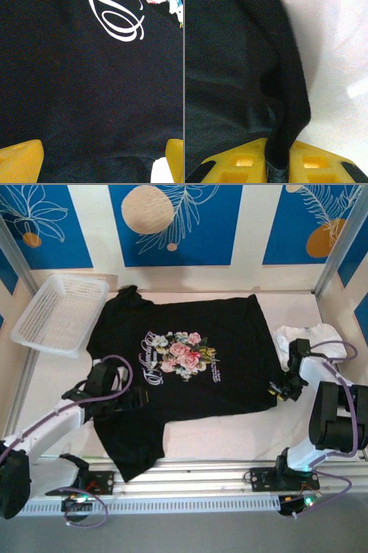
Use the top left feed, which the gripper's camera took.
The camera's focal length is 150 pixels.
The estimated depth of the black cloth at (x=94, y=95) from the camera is 14.8 cm.
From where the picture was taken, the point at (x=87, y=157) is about 14.8 cm away.
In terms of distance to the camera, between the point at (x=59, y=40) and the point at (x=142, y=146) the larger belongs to the point at (x=142, y=146).
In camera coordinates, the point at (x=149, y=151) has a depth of 17.4 cm.
